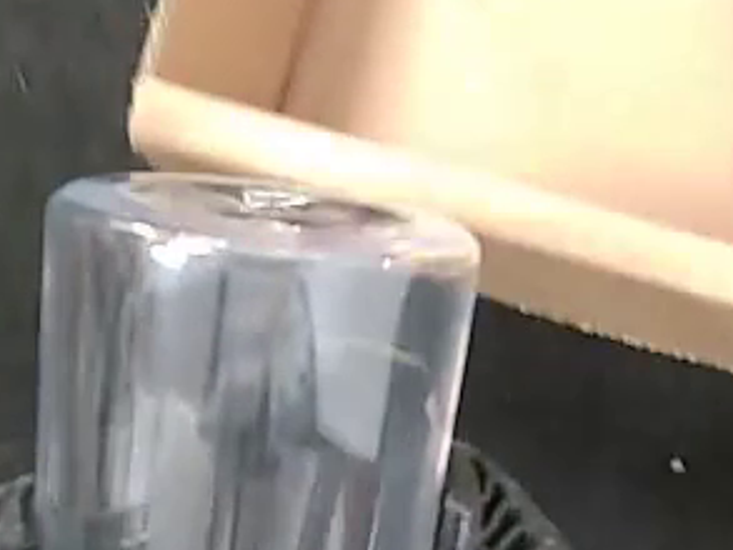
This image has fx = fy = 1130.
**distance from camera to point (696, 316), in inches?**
6.3

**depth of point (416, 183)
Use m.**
0.157

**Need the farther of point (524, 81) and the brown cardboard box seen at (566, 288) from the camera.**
point (524, 81)

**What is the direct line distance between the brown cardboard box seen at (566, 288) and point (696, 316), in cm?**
2.0

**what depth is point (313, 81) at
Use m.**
0.213

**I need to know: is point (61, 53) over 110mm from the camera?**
yes

